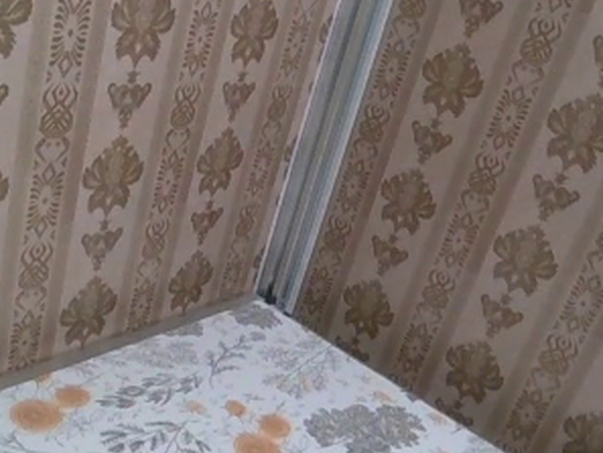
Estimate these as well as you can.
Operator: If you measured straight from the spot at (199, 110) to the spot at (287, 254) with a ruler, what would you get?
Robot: approximately 25.9 cm
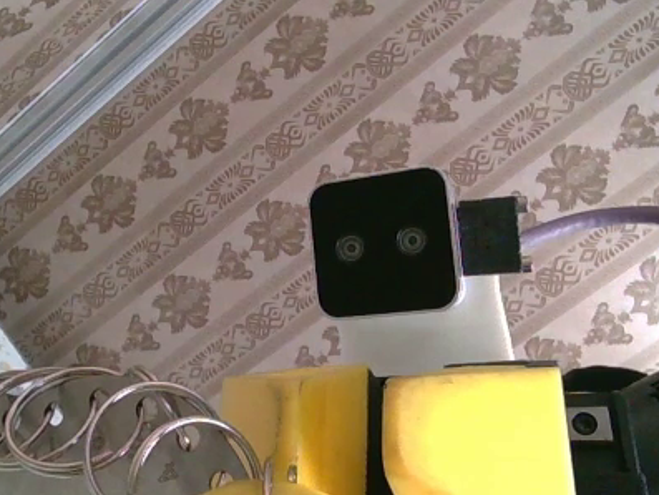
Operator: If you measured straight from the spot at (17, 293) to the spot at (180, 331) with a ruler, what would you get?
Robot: approximately 20.6 cm
